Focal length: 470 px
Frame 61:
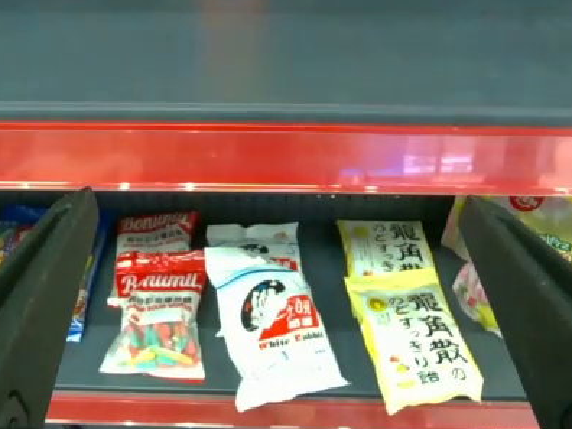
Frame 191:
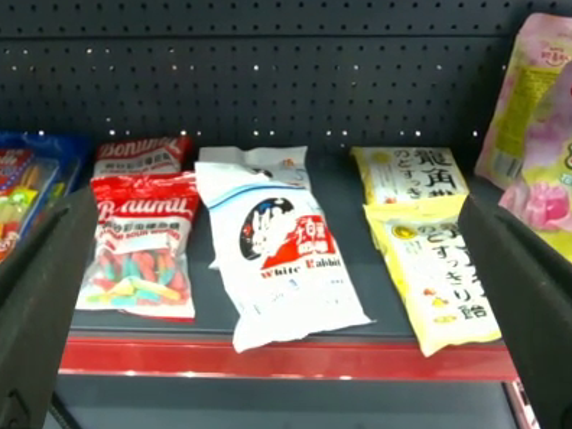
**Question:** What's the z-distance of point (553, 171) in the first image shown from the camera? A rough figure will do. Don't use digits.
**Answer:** eleven inches

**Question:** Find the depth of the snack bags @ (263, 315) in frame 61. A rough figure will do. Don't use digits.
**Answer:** twenty-three inches

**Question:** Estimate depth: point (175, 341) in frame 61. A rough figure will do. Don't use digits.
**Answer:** twenty-three inches

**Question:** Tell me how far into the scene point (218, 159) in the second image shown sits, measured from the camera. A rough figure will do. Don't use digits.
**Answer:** twenty-three inches

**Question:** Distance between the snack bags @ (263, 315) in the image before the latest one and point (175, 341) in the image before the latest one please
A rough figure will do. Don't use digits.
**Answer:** five inches

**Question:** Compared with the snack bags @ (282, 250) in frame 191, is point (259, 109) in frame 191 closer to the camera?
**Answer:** no

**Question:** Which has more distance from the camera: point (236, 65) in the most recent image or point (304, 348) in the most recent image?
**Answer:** point (236, 65) in the most recent image

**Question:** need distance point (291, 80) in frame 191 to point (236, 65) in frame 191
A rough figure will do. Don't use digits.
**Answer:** three inches

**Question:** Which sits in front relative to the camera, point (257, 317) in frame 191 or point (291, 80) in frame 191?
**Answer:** point (257, 317) in frame 191

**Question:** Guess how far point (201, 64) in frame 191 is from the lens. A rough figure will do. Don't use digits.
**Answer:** twenty-two inches

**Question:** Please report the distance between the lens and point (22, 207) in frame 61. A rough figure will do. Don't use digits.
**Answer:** twenty-eight inches

